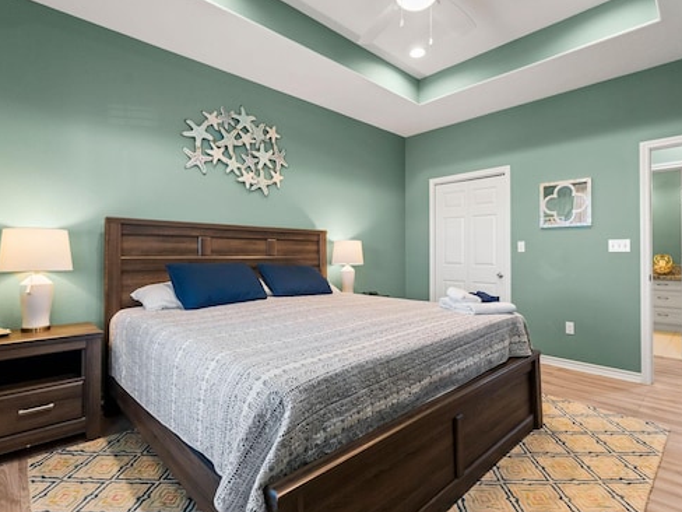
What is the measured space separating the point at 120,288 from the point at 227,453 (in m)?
1.95

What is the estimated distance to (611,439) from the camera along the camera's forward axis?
7.29 ft

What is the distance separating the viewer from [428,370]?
1.65 meters

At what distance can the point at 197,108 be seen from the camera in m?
3.17

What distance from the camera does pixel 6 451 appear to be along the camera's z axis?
2041mm

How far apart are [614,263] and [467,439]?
2555mm

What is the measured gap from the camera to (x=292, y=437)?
1153mm

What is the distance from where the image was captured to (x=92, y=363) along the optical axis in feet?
7.54

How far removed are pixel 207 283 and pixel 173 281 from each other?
22cm

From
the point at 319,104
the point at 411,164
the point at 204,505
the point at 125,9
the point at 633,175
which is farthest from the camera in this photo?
the point at 411,164

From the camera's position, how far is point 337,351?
4.92ft

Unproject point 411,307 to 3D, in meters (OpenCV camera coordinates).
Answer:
(0.50, 0.36, 2.63)

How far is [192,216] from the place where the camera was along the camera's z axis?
125 inches

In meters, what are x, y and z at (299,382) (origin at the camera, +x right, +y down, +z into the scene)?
(-0.13, 0.40, 1.21)

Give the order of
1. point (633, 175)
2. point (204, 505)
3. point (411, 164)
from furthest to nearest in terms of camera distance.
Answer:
1. point (411, 164)
2. point (633, 175)
3. point (204, 505)

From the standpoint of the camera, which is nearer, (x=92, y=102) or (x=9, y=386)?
(x=9, y=386)

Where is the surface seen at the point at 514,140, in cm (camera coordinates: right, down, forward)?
(188, -124, 394)

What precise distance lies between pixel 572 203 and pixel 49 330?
14.1 feet

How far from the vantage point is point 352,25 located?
3.10 m

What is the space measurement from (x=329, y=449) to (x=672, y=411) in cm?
276

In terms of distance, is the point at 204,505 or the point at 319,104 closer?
the point at 204,505

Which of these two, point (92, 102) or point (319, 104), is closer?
point (92, 102)

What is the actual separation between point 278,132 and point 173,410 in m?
2.81
